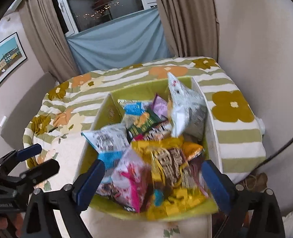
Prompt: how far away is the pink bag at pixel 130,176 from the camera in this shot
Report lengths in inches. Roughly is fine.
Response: 7 in

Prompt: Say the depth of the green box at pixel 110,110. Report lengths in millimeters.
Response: 338 mm

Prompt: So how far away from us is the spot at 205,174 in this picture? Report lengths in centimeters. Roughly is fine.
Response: 10 cm

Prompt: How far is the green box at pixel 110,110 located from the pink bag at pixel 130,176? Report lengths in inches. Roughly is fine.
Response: 8 in

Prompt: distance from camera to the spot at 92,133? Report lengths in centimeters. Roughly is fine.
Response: 23 cm

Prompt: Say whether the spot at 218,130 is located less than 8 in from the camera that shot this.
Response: No

